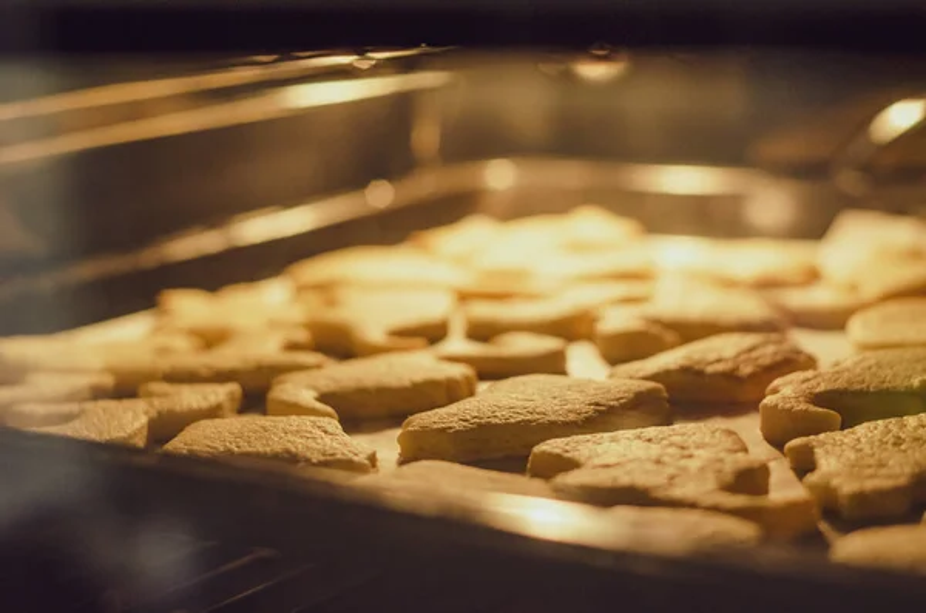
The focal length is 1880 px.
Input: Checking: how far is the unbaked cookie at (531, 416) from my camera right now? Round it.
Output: 42 cm
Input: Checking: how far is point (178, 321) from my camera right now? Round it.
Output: 51 cm
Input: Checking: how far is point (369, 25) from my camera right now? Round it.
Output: 36 cm
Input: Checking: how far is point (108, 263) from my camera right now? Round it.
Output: 54 cm
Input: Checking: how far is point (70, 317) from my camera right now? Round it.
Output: 52 cm
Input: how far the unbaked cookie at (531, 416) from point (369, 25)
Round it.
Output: 10 cm
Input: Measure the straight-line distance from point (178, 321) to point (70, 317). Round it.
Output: 3 cm
